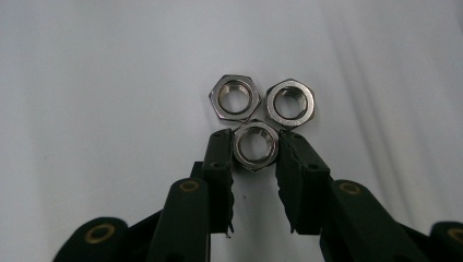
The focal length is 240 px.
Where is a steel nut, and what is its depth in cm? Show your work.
Pixel: (254, 127)
Edge pixels: (245, 123), (266, 166)
Apparent size = sqrt((266 - 245)^2 + (166 - 123)^2) = 48 px
True size: about 1.8 cm
Distance from the camera = focal length * true size / apparent size = 240 * 1.8 / 48 = 9.0 cm
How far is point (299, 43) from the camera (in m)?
0.122
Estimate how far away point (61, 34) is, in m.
0.128
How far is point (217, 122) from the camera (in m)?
0.119
